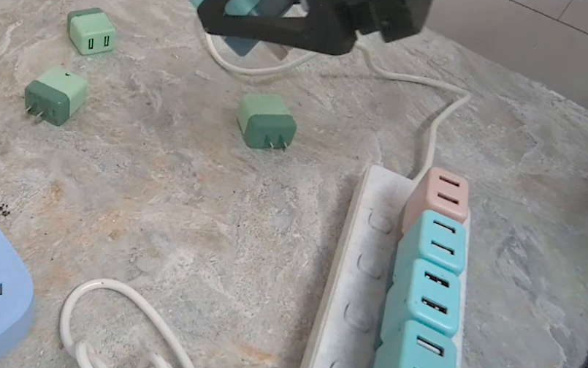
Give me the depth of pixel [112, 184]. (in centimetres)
Roughly 37.5 centimetres
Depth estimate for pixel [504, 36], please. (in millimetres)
Roughly 754 millimetres
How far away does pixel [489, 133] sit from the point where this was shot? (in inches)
Roughly 23.1 inches
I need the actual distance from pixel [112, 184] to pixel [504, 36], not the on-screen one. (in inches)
Roughly 22.9 inches
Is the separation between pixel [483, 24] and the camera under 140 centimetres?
Yes
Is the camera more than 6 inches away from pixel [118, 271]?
Yes
